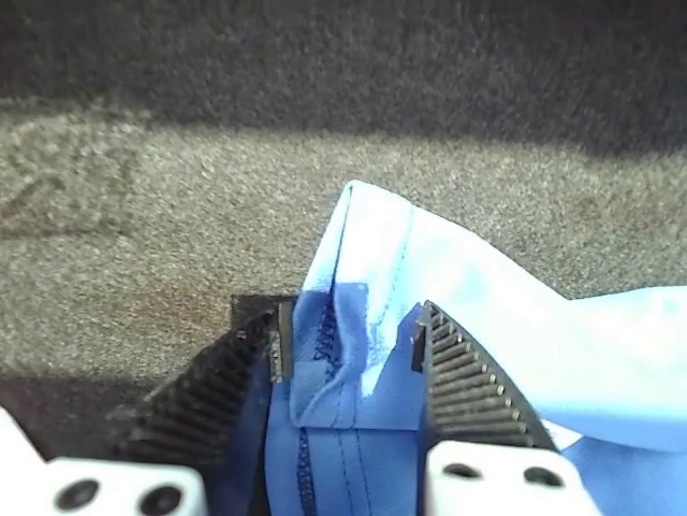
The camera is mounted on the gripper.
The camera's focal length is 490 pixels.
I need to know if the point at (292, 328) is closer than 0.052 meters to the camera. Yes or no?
no

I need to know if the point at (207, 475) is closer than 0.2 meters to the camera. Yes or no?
yes

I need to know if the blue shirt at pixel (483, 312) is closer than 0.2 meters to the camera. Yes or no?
yes

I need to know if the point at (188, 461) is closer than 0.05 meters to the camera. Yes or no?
no

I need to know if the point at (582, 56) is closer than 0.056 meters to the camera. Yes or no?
no

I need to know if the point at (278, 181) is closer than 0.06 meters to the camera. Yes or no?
no

